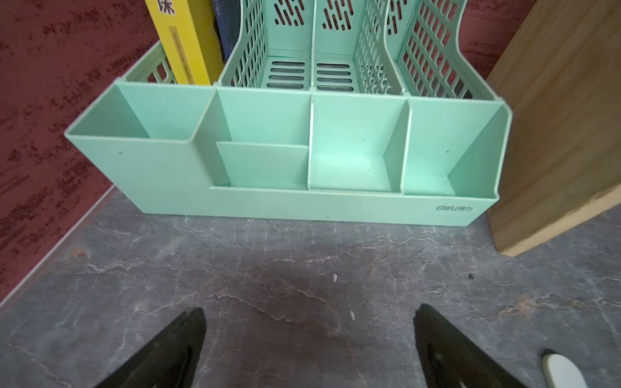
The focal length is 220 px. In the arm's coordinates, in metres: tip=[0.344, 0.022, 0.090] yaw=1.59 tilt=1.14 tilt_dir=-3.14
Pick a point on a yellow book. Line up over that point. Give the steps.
Yellow book: at (182, 18)
Where the gripper would land: (303, 340)
Gap right in the image ≈ -0.120 m
Gap up in the image ≈ 0.226 m
Image right, in the arm's axes = (cos(yaw), sin(yaw)) = (cos(1.59), sin(1.59)) = (-0.019, 1.000)
Image up, in the arm's axes = (-sin(yaw), cos(yaw)) = (-1.000, -0.019)
Move = gap right * image right + gap up * image up = -0.120 * (-0.019, 1.000) + 0.226 * (-1.000, -0.019) = (-0.224, -0.124) m
Goal = tip + move = (0.344, 0.022) + (-0.224, -0.124) = (0.120, -0.102) m
Distance to move = sqrt((-0.224)^2 + (-0.124)^2) = 0.256 m
Lined up before moving (within 0.02 m)? 0.256 >= 0.02, so no
